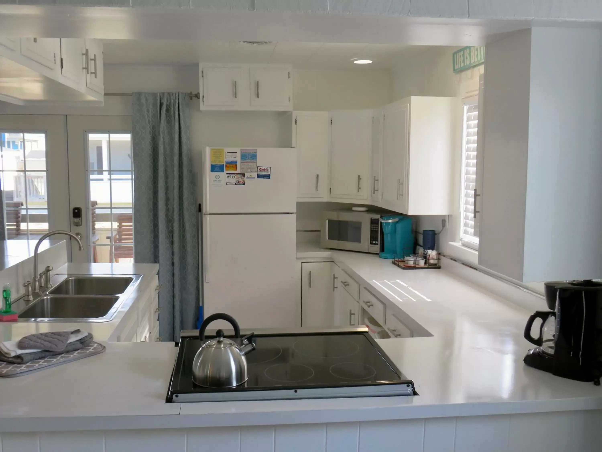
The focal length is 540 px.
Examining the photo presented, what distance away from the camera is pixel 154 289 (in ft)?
11.1

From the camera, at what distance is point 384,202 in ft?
13.3

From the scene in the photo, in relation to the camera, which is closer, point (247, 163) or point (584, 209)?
point (584, 209)

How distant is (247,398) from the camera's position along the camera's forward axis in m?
1.54

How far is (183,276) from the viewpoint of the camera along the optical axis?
475 cm

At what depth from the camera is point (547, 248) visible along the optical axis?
5.22 feet

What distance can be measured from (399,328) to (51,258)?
204 centimetres

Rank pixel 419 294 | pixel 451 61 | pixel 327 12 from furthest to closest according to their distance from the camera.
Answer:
pixel 451 61 → pixel 419 294 → pixel 327 12

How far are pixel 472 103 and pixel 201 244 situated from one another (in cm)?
262

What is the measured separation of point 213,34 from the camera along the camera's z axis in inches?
62.0

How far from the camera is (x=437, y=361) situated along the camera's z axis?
185cm

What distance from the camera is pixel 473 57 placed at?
3176mm

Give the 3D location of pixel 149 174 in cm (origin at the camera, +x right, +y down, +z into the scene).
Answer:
(-129, -44, 464)

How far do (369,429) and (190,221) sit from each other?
3384 millimetres

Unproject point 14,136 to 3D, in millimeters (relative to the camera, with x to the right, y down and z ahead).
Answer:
(-2435, -763, 4633)

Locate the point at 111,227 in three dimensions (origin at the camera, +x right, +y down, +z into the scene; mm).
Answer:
(-1693, 15, 4871)

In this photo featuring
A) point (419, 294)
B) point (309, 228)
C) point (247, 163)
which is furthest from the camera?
point (309, 228)

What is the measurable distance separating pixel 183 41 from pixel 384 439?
3.11m

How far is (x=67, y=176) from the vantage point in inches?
185

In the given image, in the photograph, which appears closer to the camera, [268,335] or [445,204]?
[268,335]

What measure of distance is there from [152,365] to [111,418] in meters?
0.35

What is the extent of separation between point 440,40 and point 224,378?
3.91 feet

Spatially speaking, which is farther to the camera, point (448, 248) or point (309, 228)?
point (309, 228)
